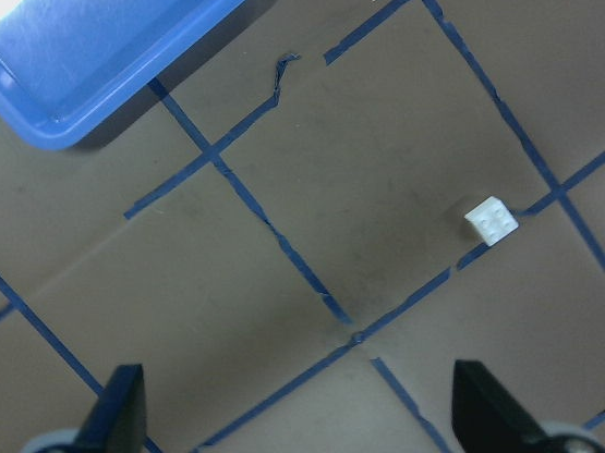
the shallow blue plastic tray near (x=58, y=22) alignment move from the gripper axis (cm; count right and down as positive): [-19.1, -17.5]
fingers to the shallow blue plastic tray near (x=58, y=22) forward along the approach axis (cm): 31.0
